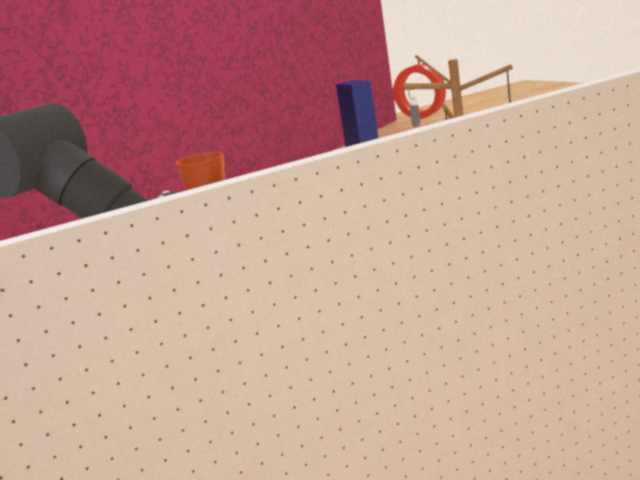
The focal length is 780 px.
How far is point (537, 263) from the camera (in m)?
1.018
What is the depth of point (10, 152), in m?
0.857
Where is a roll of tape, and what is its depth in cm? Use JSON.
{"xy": [401, 95], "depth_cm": 152.8}
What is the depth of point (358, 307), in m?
0.904
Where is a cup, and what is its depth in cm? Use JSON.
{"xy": [201, 170], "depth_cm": 134.3}
